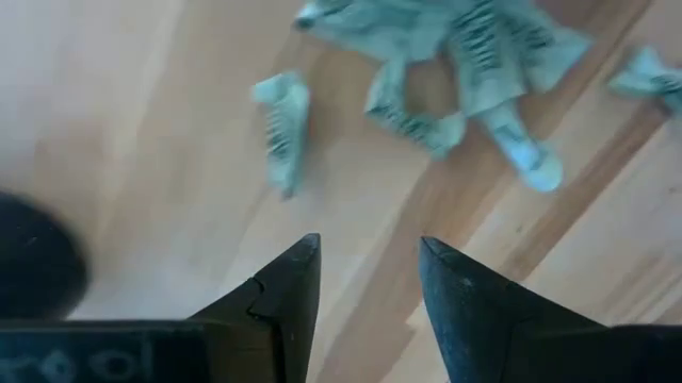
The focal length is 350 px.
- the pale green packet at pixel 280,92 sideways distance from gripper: Left 3.8 cm.
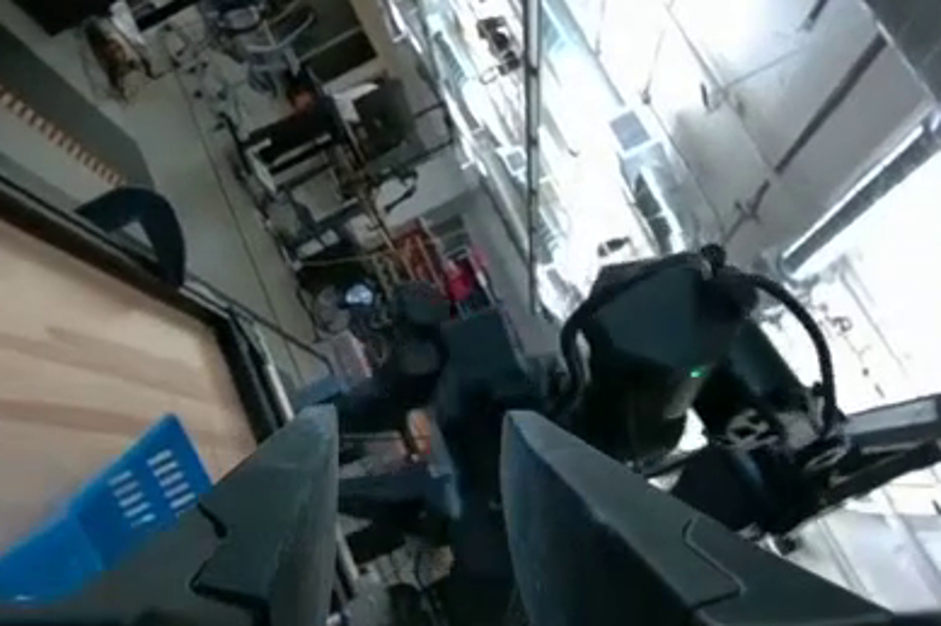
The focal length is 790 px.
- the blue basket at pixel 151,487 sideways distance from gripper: Left 12.4 cm.
